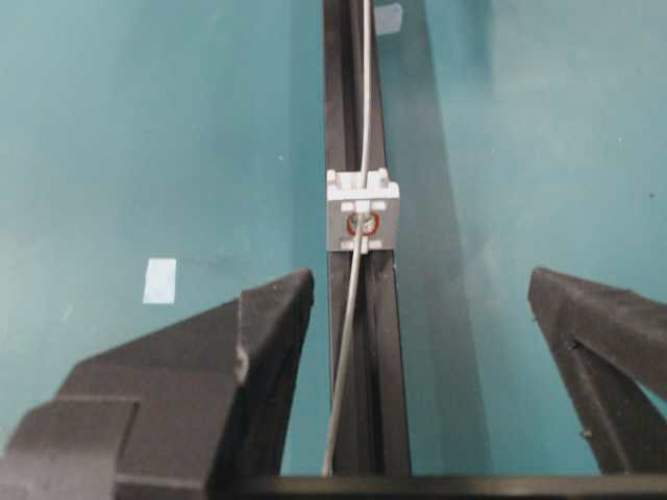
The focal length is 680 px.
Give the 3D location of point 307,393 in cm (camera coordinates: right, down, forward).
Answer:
(-0.7, 4.3, 21.7)

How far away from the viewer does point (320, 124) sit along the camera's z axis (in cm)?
27.4

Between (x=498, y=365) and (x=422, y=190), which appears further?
(x=422, y=190)

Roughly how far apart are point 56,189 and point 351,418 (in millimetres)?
156

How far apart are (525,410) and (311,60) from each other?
6.68 inches

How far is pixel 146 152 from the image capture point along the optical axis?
0.27 m

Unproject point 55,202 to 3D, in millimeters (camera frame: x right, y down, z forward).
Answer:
(-104, -22, 257)

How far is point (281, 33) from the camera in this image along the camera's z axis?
301mm

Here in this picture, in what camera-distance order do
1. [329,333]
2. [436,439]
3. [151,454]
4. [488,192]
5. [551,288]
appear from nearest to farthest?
1. [151,454]
2. [551,288]
3. [329,333]
4. [436,439]
5. [488,192]

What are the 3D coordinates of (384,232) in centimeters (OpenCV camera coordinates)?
(1.5, -0.8, 19.2)

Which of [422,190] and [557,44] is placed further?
[557,44]

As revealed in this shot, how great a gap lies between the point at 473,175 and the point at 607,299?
5.67 inches

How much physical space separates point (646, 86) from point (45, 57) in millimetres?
257

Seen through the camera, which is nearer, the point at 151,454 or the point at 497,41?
the point at 151,454

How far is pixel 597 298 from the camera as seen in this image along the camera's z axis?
0.12 m

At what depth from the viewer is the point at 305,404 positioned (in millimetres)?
215

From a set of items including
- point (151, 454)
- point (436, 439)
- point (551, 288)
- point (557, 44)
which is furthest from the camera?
point (557, 44)

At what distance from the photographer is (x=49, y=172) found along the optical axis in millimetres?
265

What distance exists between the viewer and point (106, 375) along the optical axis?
82 mm

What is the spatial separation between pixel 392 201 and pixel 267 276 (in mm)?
75

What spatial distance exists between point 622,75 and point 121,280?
0.22m

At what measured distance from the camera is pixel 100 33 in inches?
11.95

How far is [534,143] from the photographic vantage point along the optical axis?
26.7 centimetres
